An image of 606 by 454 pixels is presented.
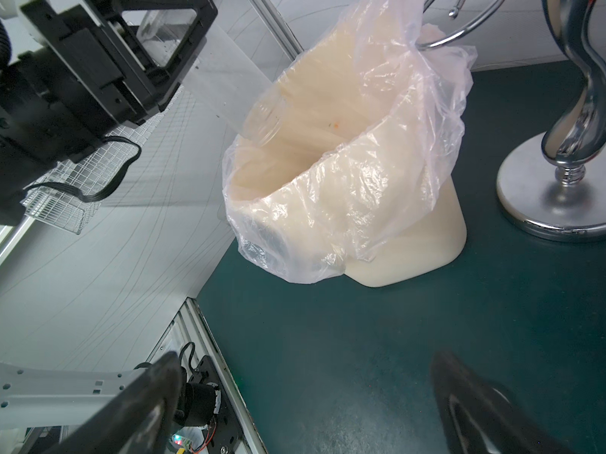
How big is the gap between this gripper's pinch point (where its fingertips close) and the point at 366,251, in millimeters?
134

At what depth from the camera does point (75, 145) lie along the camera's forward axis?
0.184 meters

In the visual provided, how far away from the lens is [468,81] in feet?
0.552

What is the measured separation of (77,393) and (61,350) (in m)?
0.377

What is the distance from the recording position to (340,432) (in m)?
0.351

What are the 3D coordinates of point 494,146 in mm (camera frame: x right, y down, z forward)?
(304, -119, 401)

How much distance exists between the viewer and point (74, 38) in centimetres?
15.3

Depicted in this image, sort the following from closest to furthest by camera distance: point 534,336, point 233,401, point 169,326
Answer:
point 534,336, point 233,401, point 169,326

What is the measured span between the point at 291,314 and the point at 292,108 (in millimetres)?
342

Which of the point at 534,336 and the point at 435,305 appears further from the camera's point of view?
the point at 435,305

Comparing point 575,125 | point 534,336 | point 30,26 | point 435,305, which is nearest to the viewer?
point 30,26

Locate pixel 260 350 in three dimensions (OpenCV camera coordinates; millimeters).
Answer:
(-83, 222, 499)

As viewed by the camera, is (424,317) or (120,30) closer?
(120,30)

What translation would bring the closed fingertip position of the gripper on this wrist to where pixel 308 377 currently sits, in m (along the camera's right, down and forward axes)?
(0.009, 0.176, 0.317)

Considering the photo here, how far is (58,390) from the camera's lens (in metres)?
0.338

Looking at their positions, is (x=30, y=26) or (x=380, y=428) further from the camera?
(x=380, y=428)

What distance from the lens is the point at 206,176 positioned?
69.4 centimetres

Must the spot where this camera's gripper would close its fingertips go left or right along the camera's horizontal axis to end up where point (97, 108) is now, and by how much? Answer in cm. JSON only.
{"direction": "left", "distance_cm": 14.4}

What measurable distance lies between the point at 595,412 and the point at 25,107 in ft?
1.645

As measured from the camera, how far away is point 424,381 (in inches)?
12.59

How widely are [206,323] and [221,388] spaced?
0.177 meters

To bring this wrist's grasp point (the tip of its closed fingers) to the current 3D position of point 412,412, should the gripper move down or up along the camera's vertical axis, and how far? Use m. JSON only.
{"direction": "down", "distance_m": 0.162}

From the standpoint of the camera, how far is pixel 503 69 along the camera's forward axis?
0.459 m

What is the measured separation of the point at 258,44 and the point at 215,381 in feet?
2.508

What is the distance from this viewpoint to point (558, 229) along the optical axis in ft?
0.960

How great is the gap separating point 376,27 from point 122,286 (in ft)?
2.399

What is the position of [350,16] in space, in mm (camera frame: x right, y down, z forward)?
(51, -212, 270)
